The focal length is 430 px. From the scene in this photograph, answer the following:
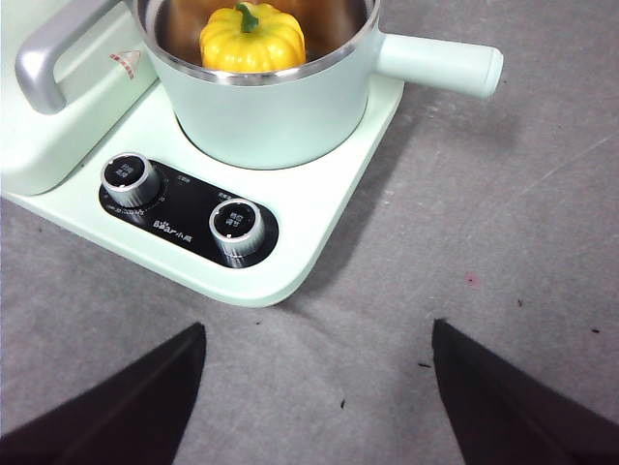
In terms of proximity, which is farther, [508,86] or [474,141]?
[508,86]

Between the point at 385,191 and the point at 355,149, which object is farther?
the point at 385,191

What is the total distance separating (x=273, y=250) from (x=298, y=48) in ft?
0.498

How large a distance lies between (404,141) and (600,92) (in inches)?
8.02

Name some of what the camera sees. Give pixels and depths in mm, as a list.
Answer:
- pumpkin (253, 39): 312 mm
- grey table (503, 243): 348 mm

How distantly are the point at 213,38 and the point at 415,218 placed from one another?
0.680 feet

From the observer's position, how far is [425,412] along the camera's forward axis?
28.9 cm

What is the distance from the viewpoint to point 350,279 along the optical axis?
336 mm

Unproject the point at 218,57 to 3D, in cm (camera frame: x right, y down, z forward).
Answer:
(-7.0, -12.3, 31.1)

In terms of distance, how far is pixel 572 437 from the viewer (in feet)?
0.225

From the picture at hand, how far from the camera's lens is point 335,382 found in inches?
11.78

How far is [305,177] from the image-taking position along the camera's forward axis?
0.315 meters

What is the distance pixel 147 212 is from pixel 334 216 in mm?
128

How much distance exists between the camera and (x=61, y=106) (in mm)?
300

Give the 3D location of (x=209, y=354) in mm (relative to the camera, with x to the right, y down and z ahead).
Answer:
(-76, 87, 310)

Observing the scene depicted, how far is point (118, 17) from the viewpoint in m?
0.338

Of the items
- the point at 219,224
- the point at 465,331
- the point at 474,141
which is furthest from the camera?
the point at 474,141

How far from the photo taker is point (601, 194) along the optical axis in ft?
1.211
